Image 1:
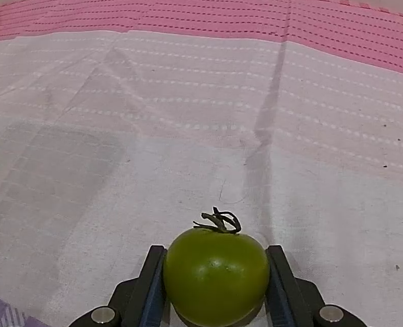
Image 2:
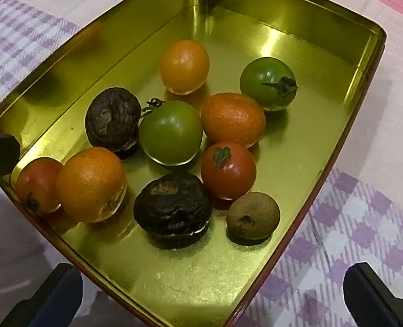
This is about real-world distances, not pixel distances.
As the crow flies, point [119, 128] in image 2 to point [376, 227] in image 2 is 16.1 centimetres.
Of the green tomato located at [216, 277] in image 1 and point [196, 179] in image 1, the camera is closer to the green tomato located at [216, 277] in image 1.
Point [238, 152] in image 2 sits 15.6 centimetres from the camera.
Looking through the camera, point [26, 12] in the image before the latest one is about 36.9 centimetres away.
